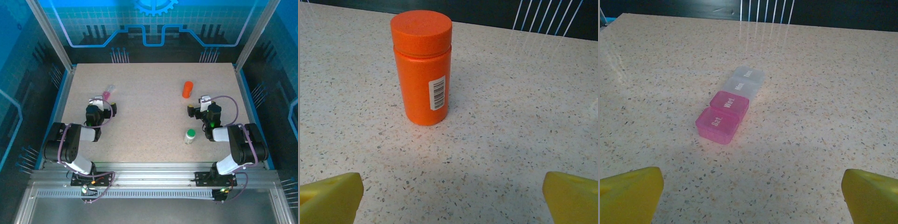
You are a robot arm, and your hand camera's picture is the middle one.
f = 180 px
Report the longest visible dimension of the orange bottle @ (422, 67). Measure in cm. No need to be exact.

11

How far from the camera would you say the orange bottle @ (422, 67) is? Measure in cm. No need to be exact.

15

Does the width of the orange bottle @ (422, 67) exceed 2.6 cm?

Yes.

